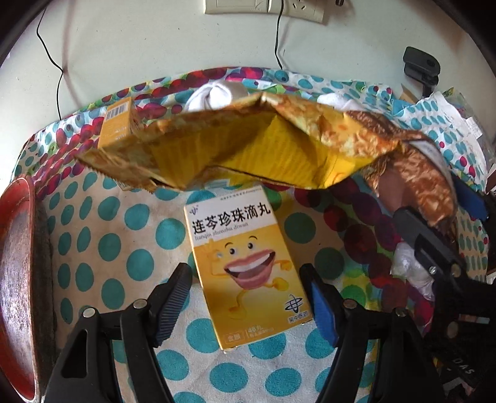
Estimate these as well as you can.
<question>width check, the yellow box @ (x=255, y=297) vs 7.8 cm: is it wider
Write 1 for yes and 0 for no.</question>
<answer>0</answer>
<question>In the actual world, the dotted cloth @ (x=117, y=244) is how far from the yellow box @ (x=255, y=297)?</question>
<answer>11.6 cm or so.</answer>
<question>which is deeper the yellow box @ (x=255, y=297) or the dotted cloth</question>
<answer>The farther one is the dotted cloth.</answer>
